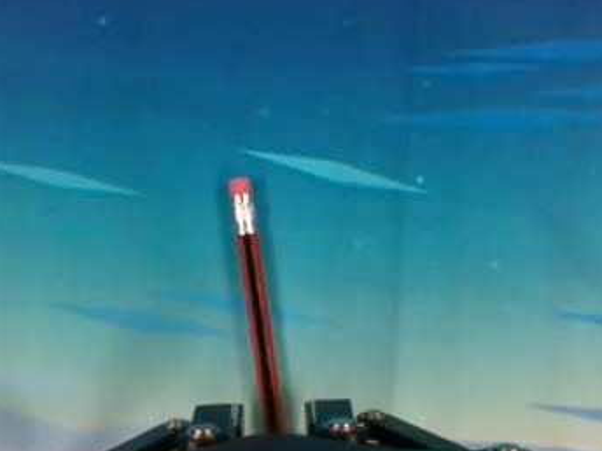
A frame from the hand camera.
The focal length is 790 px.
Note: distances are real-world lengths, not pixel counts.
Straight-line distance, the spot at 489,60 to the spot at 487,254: 71 mm.
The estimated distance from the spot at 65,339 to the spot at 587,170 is 199 mm.
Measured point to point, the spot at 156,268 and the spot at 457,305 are 110 mm apart.
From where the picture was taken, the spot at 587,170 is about 291 mm away.
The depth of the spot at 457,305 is 291 mm.
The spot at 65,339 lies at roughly 285 mm from the camera.
